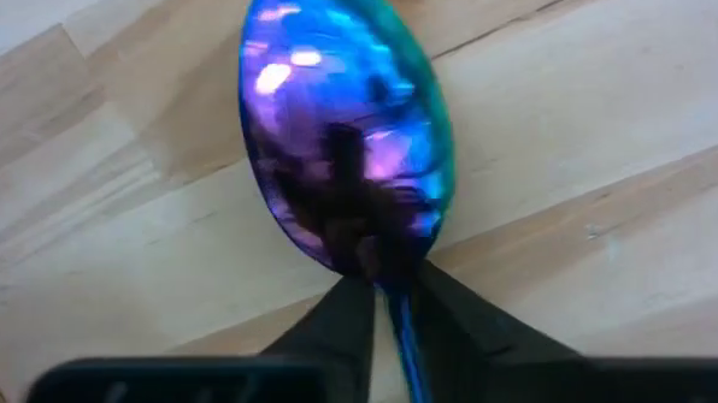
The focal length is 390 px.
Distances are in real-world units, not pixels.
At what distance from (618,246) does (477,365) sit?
2.37 inches

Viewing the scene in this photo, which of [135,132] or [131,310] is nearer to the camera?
[135,132]

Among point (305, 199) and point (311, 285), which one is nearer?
point (305, 199)

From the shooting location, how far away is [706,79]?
81 mm

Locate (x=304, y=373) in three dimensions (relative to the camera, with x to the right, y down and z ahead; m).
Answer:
(-0.005, 0.015, 0.034)

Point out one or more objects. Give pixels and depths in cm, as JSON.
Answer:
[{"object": "teal handle", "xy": [407, 339], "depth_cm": 10.0}]

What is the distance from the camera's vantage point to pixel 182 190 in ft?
0.301

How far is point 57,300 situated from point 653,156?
0.507 feet

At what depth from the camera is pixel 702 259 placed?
9.8cm

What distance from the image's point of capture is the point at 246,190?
0.301 ft

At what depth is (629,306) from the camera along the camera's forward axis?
10.4 cm

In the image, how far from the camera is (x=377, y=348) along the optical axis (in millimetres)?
108

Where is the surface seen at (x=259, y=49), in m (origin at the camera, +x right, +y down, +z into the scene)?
(-0.018, -0.028, 0.072)

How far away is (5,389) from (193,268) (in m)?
0.080

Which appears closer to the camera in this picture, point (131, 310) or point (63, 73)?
point (63, 73)

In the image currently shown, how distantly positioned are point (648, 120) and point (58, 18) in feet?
0.408

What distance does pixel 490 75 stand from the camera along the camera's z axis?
0.265 feet

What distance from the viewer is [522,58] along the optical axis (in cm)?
7.9
